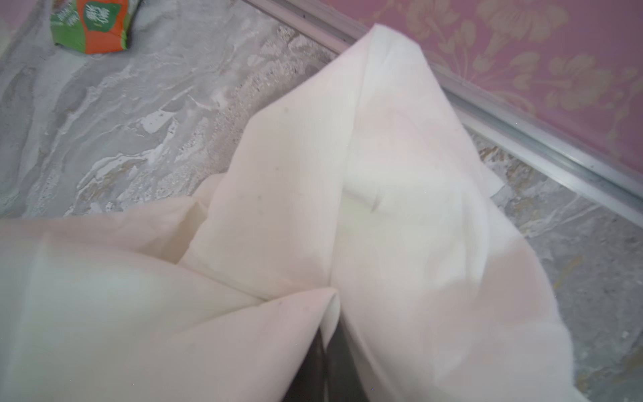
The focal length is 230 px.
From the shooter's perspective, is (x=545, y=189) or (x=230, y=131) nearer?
(x=545, y=189)

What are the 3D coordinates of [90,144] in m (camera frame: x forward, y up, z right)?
(0.231, 0.049, -0.237)

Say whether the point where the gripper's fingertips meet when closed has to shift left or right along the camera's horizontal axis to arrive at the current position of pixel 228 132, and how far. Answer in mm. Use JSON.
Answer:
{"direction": "left", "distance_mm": 84}

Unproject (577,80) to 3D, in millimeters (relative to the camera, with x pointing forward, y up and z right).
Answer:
(159, 76, 180)

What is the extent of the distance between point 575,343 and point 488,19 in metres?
0.210

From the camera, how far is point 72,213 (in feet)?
0.733

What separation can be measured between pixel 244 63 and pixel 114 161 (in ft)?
0.519

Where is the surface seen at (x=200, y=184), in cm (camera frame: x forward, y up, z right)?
(20.2, 1.0, -10.9)

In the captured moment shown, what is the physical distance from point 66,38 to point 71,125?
9.2cm

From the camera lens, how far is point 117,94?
0.763ft

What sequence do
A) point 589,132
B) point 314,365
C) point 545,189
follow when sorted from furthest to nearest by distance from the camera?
point 589,132 → point 545,189 → point 314,365

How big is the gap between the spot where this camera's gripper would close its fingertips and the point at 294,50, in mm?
204

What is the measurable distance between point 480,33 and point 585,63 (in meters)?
0.068

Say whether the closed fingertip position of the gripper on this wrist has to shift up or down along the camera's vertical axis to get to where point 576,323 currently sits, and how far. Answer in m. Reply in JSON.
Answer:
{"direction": "down", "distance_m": 0.024}

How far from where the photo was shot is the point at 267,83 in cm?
20.2

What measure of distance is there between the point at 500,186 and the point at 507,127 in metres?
0.086

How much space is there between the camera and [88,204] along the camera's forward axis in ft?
0.727

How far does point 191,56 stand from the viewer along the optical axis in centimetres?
22.1

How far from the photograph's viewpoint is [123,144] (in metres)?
0.223

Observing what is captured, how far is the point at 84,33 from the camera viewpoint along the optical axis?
0.783ft

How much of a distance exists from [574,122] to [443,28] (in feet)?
0.422

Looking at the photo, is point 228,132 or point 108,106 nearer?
point 228,132

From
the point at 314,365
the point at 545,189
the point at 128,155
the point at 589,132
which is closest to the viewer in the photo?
the point at 314,365

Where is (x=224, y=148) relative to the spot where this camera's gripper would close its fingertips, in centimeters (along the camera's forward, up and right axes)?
(10.7, 9.0, -8.7)

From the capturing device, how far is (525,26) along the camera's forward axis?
15.3cm

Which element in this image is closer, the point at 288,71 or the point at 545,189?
the point at 545,189

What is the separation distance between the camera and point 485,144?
0.165 meters
